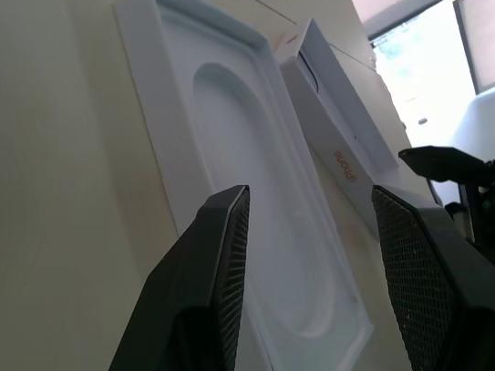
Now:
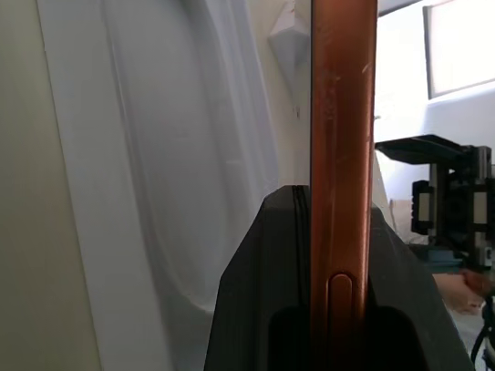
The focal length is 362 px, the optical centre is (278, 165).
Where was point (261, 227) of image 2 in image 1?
on the gripper
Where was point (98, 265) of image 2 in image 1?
out of view
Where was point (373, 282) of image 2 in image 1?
on the gripper
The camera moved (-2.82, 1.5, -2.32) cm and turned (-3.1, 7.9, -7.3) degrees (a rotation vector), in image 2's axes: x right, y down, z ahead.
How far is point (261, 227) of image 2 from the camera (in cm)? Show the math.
In image 1: it moves with the camera, so can't triangulate
Depth by eye: about 7.4 cm
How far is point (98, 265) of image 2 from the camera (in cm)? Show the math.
In image 1: out of view, so can't triangulate
Depth by eye: about 9.3 cm
